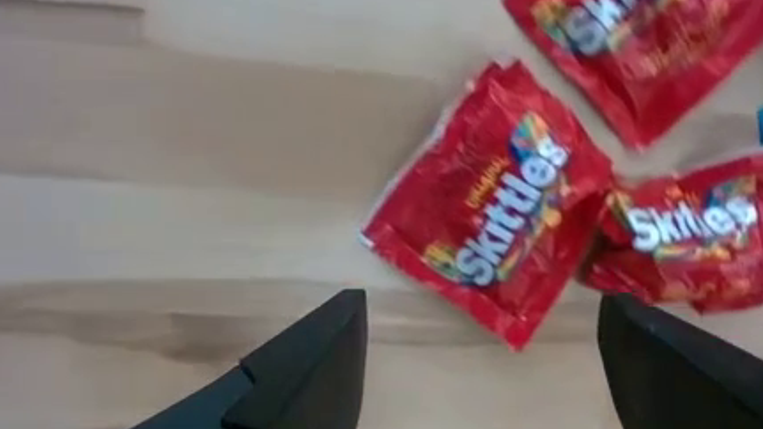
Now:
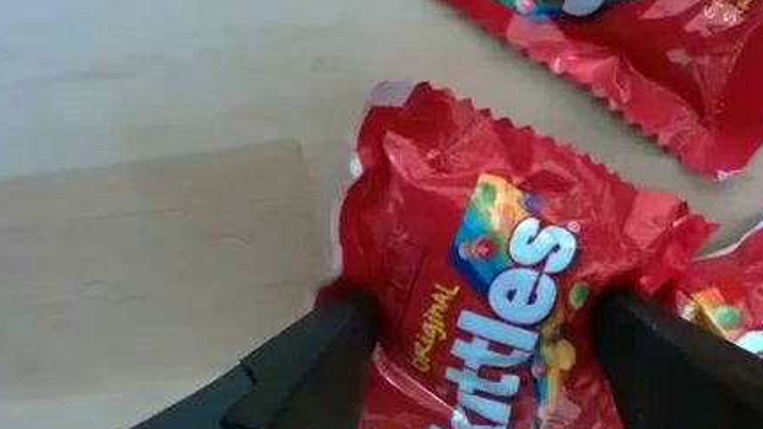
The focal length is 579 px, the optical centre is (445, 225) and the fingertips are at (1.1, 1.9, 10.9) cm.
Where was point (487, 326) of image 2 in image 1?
[517, 182]
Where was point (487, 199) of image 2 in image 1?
[531, 122]
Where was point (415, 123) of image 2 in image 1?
[504, 77]
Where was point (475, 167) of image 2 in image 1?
[528, 106]
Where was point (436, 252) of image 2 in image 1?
[499, 139]
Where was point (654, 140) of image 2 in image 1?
[610, 124]
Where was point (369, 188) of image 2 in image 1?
[472, 101]
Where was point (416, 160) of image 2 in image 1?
[501, 94]
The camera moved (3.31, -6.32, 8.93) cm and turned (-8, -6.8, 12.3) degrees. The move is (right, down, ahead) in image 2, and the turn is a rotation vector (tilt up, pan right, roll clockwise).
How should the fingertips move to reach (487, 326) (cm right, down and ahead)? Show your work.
Match in image 1: (517, 182)
Lens distortion: small
Without the rotation = (517, 182) rotated by (8, 6.8, -12.3) degrees = (570, 75)
Shift in y = 75 - 326 = -251 px
Pixels from centre = 75 - 225 = -150 px
Depth = (focal length * move down - pixels from centre * move ahead) / shift = (579 * (-6.32) - (-150) * 8.93) / (-251) = (-3659.28 - (-1339.5)) / (-251) = -2319.78 / (-251) = 9.2 cm
Right of the camera = (x - centre x) * depth / focal length = (487 - 445) * 9.2 / 579 = 0.7 cm
Down from the camera = (y - centre y) * depth / focal length = (326 - 225) * 9.2 / 579 = 1.6 cm
Offset = (right, down, depth) - fingertips = (0.7, 1.6, 9.2) - (1.1, 1.9, 10.9) = (-0.4, -0.3, -1.7) cm
Would closing now pinch that exact spot? yes
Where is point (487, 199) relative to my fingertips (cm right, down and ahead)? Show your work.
Match in image 1: (531, 122)
Lens distortion: small
Without the rotation = (531, 122) rotated by (8, 6.8, -12.3) degrees = (572, 8)
Shift in y = 8 - 199 = -191 px
Pixels from centre = 8 - 225 = -217 px
Depth = (focal length * move down - pixels from centre * move ahead) / shift = (579 * (-6.32) - (-217) * 8.93) / (-191) = (-3659.28 - (-1937.81)) / (-191) = -1721.47 / (-191) = 9.0 cm
Right of the camera = (x - centre x) * depth / focal length = (487 - 445) * 9.0 / 579 = 0.7 cm
Down from the camera = (y - centre y) * depth / focal length = (199 - 225) * 9.0 / 579 = -0.4 cm
Offset = (right, down, depth) - fingertips = (0.7, -0.4, 9.0) - (1.1, 1.9, 10.9) = (-0.4, -2.3, -1.9) cm
Would closing now pinch that exact spot? no
